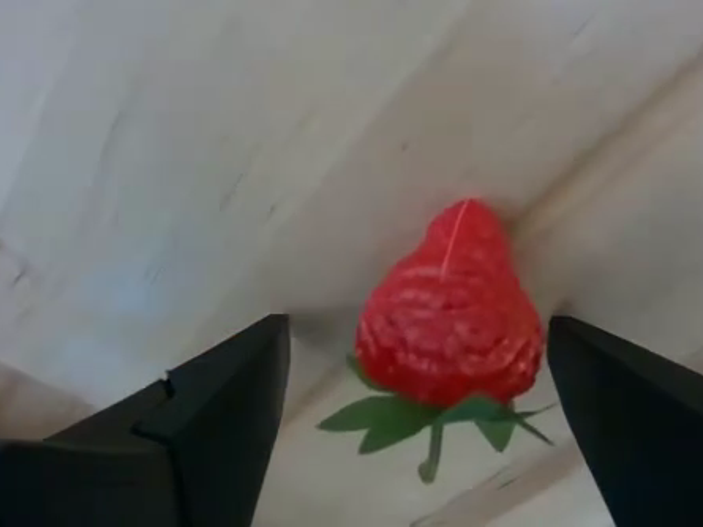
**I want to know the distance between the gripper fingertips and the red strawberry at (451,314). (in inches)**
1.2 inches

